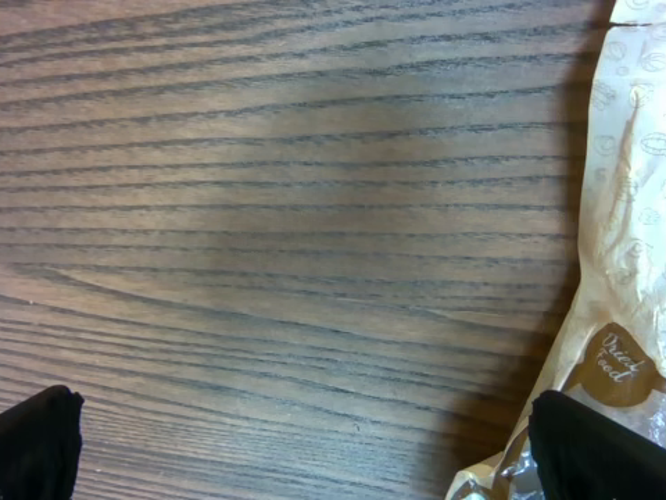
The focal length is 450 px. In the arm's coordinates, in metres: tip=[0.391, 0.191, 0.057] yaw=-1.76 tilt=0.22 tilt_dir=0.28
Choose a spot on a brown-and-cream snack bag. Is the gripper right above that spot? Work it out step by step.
Brown-and-cream snack bag: at (658, 354)
Going straight down, the gripper lands at: (335, 306)
Offset right in the picture: about 0.081 m
Offset up in the picture: about 0.005 m (measured parallel to the ground, though from here the point appears below the landing spot)
Picture right, in the arm's axes = (cos(yaw), sin(yaw)) = (cos(-1.76), sin(-1.76)) = (-0.188, -0.982)
Picture up, in the arm's axes = (-sin(yaw), cos(yaw)) = (0.982, -0.188)
Move = offset right * picture right + offset up * picture up = 0.081 * (-0.188, -0.982) + 0.005 * (0.982, -0.188) = (-0.010, -0.080) m
New position = tip + move = (0.391, 0.191) + (-0.010, -0.080) = (0.381, 0.111) m
Distance to move = sqrt((-0.010)^2 + (-0.080)^2) = 0.081 m
Lined up (within 0.02 m)? 0.081 >= 0.02, so no
